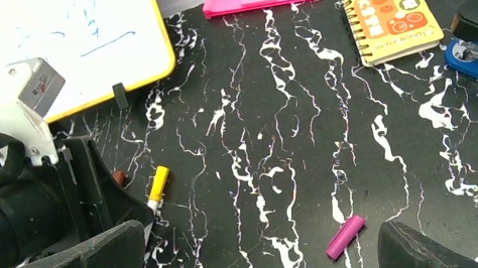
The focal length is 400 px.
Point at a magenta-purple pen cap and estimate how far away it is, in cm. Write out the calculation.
Position in the image: (354, 225)
Edges: (329, 255), (360, 217)
Size in the image = sqrt((360 - 329)^2 + (255 - 217)^2) = 49 px
Real size ≈ 4.1 cm
Distance from the camera = focal length * real size / size in the image = 400 * 4.1 / 49 = 33.5 cm
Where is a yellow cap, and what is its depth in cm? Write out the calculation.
Position in the image: (161, 172)
Edges: (154, 200), (163, 167)
Size in the image = sqrt((163 - 154)^2 + (200 - 167)^2) = 34 px
Real size ≈ 3.7 cm
Distance from the camera = focal length * real size / size in the image = 400 * 3.7 / 34 = 43.5 cm
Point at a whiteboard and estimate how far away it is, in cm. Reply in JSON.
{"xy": [70, 3], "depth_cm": 47.9}
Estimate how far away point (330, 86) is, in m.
0.42
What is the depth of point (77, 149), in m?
0.29
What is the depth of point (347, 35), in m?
0.44
